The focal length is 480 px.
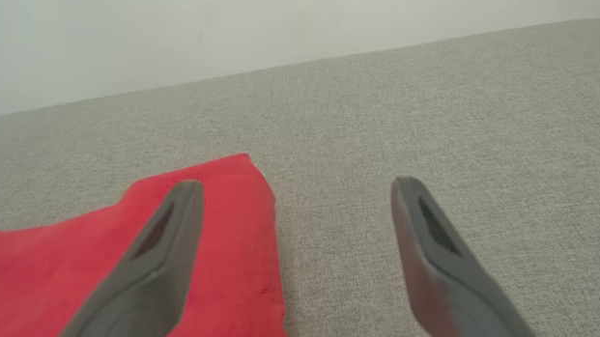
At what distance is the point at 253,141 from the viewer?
335 mm

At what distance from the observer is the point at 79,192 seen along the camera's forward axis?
31.3 centimetres

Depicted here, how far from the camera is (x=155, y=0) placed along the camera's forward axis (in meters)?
0.600

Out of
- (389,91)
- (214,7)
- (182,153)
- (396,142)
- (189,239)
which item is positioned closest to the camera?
(189,239)

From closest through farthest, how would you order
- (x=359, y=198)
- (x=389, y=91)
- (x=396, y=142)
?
(x=359, y=198)
(x=396, y=142)
(x=389, y=91)

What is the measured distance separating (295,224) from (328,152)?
0.234 feet

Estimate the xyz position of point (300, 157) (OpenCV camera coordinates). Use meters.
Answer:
(0.000, -0.007, 0.307)

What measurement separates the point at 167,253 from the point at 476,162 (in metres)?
0.226

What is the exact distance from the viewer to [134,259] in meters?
0.085

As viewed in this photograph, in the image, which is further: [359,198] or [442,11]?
[442,11]

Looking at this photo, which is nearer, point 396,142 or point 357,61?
point 396,142

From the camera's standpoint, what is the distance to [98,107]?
1.464ft

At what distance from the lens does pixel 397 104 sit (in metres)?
0.348

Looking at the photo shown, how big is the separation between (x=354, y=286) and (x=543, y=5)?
1.804 feet

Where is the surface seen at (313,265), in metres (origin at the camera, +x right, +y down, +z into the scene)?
(0.007, 0.047, 0.228)

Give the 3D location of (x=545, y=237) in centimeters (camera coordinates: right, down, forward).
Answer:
(11.7, 3.2, 22.0)

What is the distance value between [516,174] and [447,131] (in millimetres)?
59

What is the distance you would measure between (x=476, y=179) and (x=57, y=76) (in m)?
0.593

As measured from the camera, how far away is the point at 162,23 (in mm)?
615

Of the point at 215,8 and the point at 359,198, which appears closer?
the point at 359,198

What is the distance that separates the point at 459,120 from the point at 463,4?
35.3 cm

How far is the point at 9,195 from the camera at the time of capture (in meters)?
0.326

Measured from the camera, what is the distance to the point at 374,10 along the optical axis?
60.7cm
